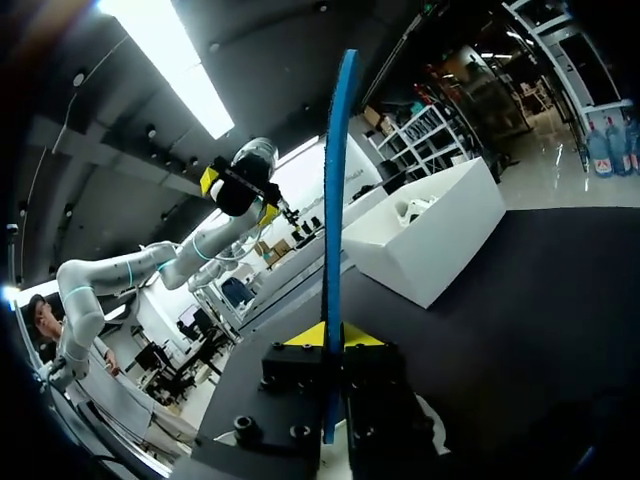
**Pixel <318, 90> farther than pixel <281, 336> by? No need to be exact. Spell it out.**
Three hundred twenty centimetres

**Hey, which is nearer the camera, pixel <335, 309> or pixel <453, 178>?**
Pixel <335, 309>

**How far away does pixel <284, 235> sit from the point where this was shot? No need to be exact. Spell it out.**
Four hundred thirty-three centimetres

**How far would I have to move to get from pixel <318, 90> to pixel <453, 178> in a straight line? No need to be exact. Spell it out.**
Four hundred eighty-three centimetres

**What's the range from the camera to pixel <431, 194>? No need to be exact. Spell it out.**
Fifty-four centimetres

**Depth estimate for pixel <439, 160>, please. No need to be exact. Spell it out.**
Three hundred fifty-five centimetres

